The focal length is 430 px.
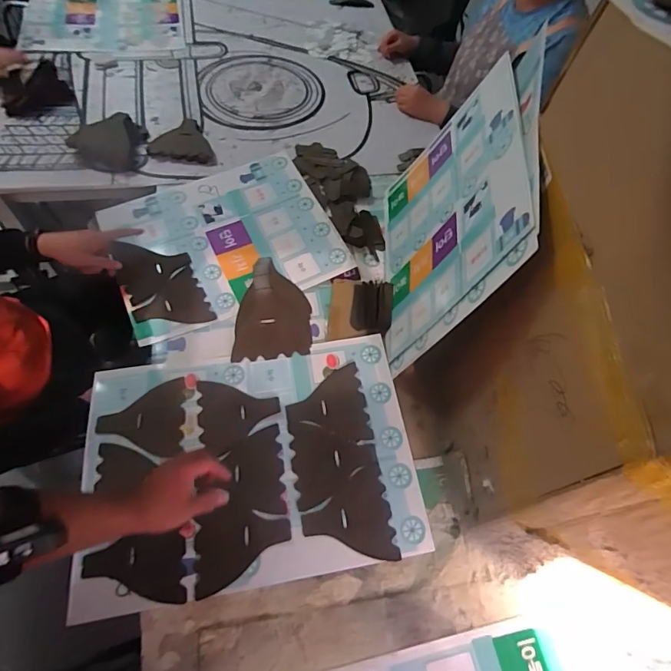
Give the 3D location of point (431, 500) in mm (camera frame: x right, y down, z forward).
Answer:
(154, 264, 687)

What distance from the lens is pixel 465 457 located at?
2.189 feet

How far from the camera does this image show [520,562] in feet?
1.948

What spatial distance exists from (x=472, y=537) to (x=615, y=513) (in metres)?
0.266

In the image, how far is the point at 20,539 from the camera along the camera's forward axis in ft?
1.420

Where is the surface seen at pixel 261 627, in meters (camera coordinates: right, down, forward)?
(-0.099, 0.390, 0.576)

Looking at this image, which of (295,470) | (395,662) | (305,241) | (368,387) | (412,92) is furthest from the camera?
(412,92)

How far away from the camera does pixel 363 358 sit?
0.794m

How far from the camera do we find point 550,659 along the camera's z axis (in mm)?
573

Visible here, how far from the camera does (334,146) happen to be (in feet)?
3.689

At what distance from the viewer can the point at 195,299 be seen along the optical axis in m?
0.851

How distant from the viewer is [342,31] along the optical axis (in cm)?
146.3

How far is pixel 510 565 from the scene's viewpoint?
60.9 centimetres

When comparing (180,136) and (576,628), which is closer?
(576,628)

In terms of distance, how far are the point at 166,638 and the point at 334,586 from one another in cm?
23.1

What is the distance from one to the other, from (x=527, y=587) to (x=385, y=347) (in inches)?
16.95

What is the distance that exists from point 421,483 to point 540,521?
22.6 centimetres

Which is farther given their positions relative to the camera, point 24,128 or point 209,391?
point 24,128

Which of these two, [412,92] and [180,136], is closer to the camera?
[180,136]

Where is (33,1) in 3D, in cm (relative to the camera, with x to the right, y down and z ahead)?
(-95.5, -105.7, 136.3)

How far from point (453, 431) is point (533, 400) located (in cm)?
20.5

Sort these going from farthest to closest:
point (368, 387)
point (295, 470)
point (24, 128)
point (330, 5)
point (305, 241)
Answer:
point (330, 5) > point (24, 128) > point (305, 241) > point (368, 387) > point (295, 470)

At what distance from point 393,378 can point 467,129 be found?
49.1 centimetres
